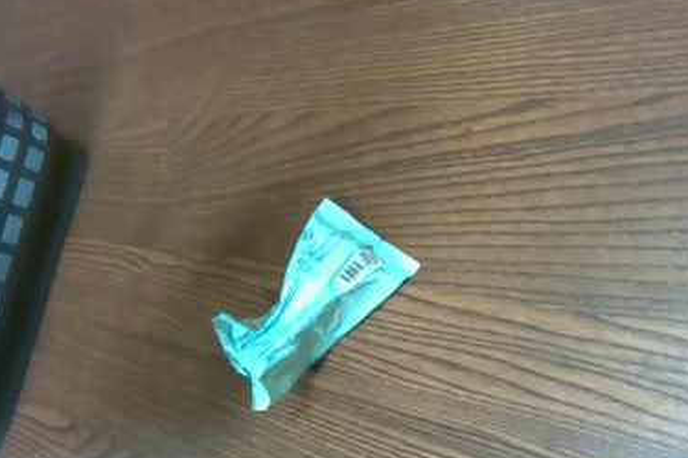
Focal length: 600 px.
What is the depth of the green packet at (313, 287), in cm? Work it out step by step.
Real size: about 12.0 cm
Edges: (233, 363), (374, 232)
Apparent size = sqrt((374 - 233)^2 + (363 - 232)^2) = 192 px
Depth = focal length * real size / apparent size = 600 * 12.0 / 192 = 37.5 cm
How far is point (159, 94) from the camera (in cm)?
57.0
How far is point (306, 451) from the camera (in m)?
0.376
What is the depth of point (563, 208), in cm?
32.0
